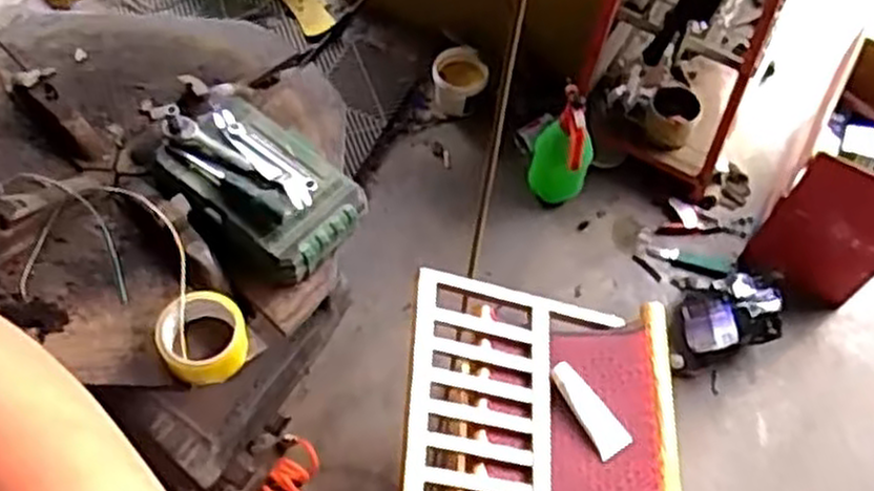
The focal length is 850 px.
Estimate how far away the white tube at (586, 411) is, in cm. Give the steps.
Endpoints: (562, 361), (619, 453)
Physical size ~ 16.6 cm
Size in the image = sqrt((619 - 562)**2 + (453 - 361)**2) = 108 px
Depth = focal length * physical size / size in the image = 850 * 16.6 / 108 = 130.6 cm
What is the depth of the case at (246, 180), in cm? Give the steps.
Endpoints: (163, 107), (334, 253)
Physical size ~ 26.6 cm
Size in the image = sqrt((334 - 163)**2 + (253 - 107)**2) = 225 px
Depth = focal length * physical size / size in the image = 850 * 26.6 / 225 = 100.5 cm
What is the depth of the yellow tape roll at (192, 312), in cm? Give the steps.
Endpoints: (201, 290), (201, 385)
Physical size ~ 10.4 cm
Size in the image = 385 - 290 = 95 px
Depth = focal length * physical size / size in the image = 850 * 10.4 / 95 = 93.1 cm
